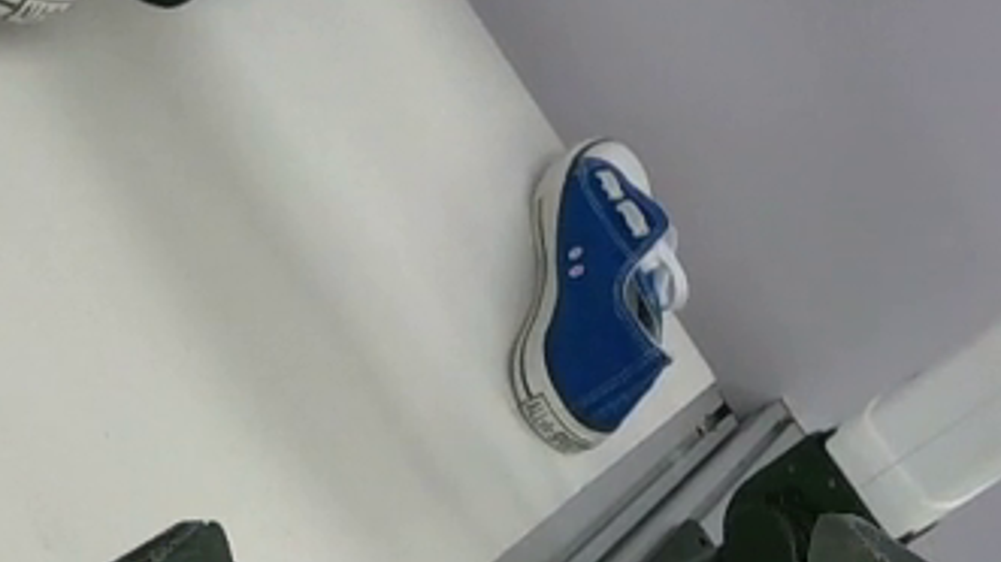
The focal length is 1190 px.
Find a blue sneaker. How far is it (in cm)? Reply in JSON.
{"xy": [591, 358], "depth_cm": 59.3}
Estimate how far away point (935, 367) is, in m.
0.476
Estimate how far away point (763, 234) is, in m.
0.815
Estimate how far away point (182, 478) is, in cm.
43.6
